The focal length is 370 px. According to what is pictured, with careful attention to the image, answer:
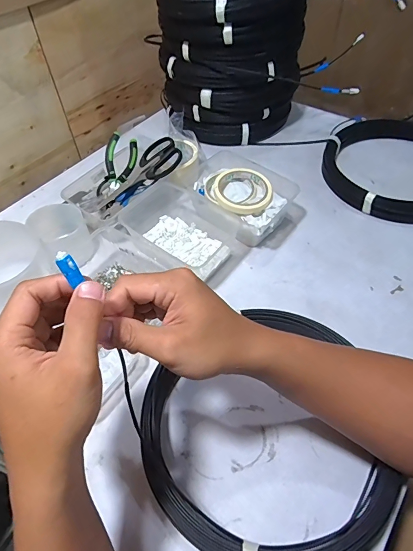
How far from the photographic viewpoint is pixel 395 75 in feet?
3.92

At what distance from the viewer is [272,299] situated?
1.781 feet

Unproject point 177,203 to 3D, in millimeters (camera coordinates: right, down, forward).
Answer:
(-54, -132, 677)

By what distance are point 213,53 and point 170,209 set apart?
28.4cm

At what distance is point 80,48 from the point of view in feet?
2.57

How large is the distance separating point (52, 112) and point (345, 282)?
2.322ft

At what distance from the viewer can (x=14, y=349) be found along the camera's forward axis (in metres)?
0.23

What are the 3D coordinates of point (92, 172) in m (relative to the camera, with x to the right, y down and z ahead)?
(-0.201, -0.183, 0.651)

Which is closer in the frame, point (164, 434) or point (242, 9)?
point (164, 434)

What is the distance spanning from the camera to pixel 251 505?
38.5 cm

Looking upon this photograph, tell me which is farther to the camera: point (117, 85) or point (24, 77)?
point (117, 85)

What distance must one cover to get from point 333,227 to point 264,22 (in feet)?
1.18

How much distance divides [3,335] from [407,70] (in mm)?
1403

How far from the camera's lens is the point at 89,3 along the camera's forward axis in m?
0.77

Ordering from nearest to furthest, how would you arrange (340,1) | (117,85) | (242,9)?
(242,9)
(117,85)
(340,1)

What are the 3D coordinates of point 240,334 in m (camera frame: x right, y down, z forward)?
(0.027, 0.046, 0.287)

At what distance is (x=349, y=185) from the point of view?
64.6 cm

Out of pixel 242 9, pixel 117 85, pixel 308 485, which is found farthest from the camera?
pixel 117 85

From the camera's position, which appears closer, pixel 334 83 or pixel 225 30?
pixel 225 30

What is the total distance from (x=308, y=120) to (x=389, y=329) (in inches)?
21.49

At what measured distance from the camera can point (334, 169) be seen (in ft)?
2.21

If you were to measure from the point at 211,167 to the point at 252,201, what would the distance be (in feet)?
0.57

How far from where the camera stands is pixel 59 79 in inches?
30.88
